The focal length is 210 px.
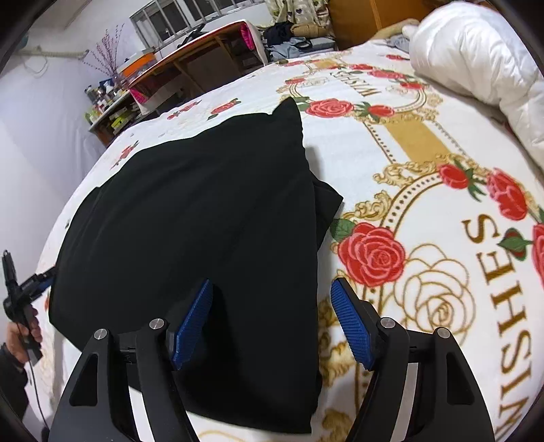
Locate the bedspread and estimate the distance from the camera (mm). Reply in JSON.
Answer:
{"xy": [418, 142], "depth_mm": 232}

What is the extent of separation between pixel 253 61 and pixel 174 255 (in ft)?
4.847

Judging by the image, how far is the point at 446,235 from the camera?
154 millimetres

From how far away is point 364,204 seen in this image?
206 mm

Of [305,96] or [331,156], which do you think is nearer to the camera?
[331,156]

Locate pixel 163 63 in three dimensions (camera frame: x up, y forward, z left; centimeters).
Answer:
(92.1, 78.2, 59.8)

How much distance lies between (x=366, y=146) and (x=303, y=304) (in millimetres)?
239

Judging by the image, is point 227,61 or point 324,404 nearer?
point 324,404

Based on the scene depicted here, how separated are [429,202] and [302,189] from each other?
0.150 m

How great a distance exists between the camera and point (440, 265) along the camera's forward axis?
14.2 centimetres

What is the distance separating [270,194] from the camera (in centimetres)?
15.7

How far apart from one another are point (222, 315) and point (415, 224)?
0.191m

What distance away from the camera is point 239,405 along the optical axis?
0.290ft

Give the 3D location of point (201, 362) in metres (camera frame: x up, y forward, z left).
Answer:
(-0.081, 0.102, 0.041)

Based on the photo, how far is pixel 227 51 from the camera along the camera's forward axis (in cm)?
95.7

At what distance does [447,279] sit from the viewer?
5.20 inches

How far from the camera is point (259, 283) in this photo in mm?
126

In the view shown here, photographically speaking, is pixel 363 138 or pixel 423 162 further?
pixel 363 138

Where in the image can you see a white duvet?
(476, 68)

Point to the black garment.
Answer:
[190,217]
